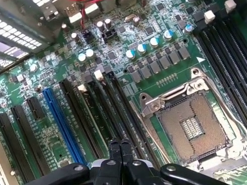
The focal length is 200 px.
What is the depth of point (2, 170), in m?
0.21
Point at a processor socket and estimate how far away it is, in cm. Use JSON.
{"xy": [190, 125], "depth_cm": 19.3}
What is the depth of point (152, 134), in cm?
19.8
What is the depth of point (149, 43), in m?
0.20
